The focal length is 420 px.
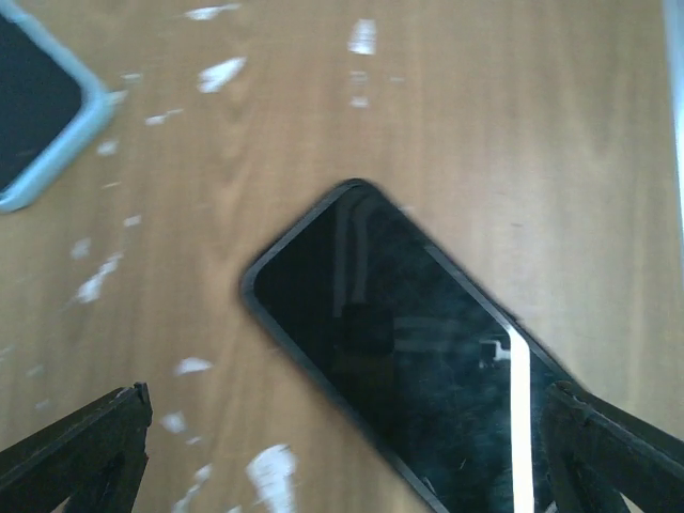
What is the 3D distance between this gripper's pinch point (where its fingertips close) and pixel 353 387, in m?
0.08

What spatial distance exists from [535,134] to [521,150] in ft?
0.03

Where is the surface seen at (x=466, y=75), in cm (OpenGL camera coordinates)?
(5.8, 8.6, -19.3)

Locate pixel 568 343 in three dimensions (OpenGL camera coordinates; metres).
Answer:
(0.096, -0.035, -0.175)

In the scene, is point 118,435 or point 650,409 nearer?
point 118,435

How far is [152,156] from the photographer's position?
194 mm

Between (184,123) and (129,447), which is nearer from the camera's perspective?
(129,447)

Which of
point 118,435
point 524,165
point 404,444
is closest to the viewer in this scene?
point 118,435

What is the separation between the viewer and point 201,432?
177 mm

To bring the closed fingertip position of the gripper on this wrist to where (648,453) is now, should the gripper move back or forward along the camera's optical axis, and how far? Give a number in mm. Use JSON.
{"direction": "back", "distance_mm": 33}

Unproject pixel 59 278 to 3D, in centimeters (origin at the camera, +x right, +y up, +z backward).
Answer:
(-12.8, -0.8, -18.8)

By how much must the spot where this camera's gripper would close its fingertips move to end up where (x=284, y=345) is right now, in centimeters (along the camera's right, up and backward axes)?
(-2.4, -0.1, -7.8)

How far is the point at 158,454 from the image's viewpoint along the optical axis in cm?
17.6

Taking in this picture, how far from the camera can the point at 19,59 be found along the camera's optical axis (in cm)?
19.1

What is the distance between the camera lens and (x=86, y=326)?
7.28 inches

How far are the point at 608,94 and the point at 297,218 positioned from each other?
152 mm

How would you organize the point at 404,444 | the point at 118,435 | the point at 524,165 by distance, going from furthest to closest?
the point at 524,165 → the point at 404,444 → the point at 118,435

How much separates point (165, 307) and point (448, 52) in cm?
17.4

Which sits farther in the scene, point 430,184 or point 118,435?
point 430,184

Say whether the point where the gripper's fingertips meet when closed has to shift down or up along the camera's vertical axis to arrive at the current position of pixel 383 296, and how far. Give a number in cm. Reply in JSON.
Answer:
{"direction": "up", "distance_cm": 1.9}

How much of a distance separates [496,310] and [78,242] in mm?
187

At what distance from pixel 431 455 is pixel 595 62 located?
0.19 meters

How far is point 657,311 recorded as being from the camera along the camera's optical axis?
0.17m

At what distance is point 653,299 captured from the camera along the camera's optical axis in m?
0.18

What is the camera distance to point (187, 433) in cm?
17.7

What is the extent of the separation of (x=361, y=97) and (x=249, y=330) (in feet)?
0.38

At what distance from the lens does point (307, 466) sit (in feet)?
0.57
